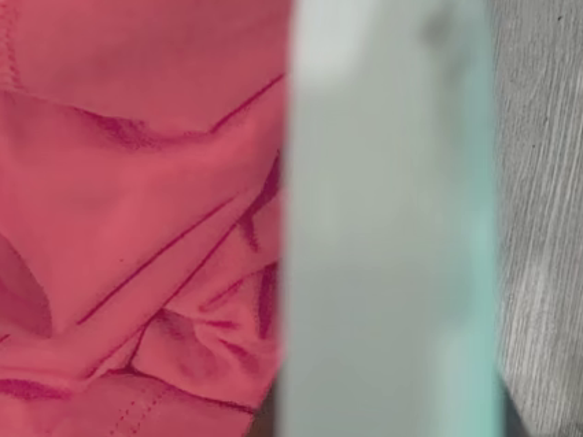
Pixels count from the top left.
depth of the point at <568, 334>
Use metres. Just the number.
0.401
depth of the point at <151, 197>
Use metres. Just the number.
0.156
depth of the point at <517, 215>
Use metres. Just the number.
0.415
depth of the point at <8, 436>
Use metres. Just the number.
0.199
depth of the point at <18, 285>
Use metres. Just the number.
0.177
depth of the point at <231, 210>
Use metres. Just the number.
0.163
